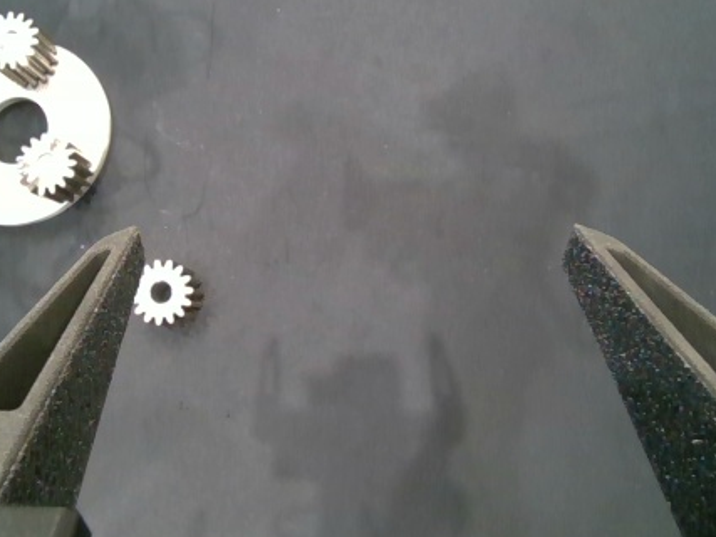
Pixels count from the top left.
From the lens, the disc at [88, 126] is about 37.0 centimetres away.
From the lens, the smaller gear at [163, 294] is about 34.7 centimetres away.
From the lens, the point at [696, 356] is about 8.9 centimetres away.
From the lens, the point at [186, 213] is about 36.9 centimetres away.
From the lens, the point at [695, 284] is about 36.3 centimetres away.
